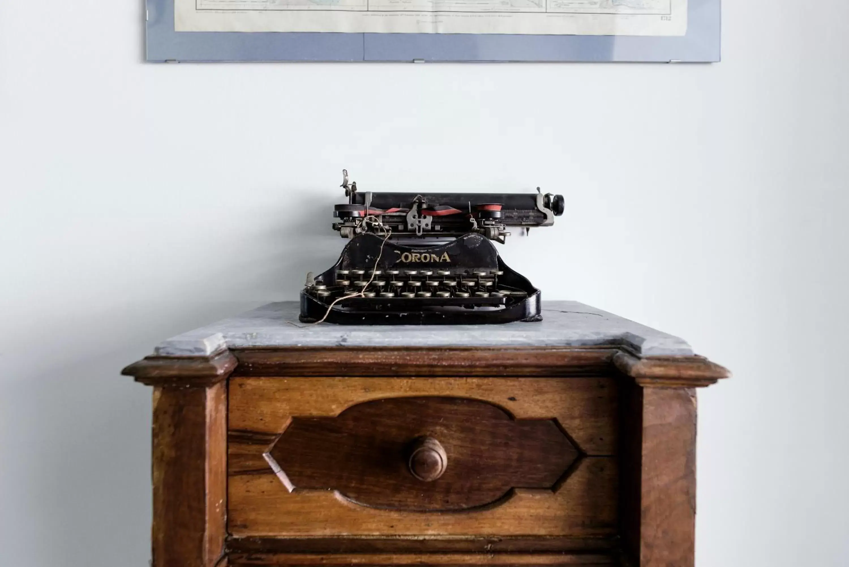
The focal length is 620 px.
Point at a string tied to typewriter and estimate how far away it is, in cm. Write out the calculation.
Position in the image: (373, 272)
Edges: (323, 321), (380, 221)
Span in the image = sqrt((380 - 323)^2 + (321 - 221)^2) = 115 px
Actual span: about 12.8 cm
Depth = focal length * actual span / span in the image = 620 * 12.8 / 115 = 69.0 cm
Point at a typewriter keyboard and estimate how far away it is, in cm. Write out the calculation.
Position in the image: (415, 285)
Edges: (308, 287), (525, 293)
Span in the image = sqrt((525 - 308)^2 + (293 - 287)^2) = 217 px
Actual span: about 21.8 cm
Depth = focal length * actual span / span in the image = 620 * 21.8 / 217 = 62.3 cm
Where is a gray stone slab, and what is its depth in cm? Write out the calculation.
Position in the image: (414, 335)
Edges: (160, 348), (682, 339)
Span in the image = sqrt((682 - 160)^2 + (348 - 339)^2) = 522 px
Actual span: about 45.7 cm
Depth = focal length * actual span / span in the image = 620 * 45.7 / 522 = 54.3 cm
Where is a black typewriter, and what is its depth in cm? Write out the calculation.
Position in the image: (428, 260)
Edges: (308, 280), (560, 214)
Span in the image = sqrt((560 - 308)^2 + (280 - 214)^2) = 260 px
Actual span: about 26.8 cm
Depth = focal length * actual span / span in the image = 620 * 26.8 / 260 = 63.9 cm
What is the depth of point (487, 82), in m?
0.844
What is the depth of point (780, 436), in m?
0.847
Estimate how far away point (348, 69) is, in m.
0.839
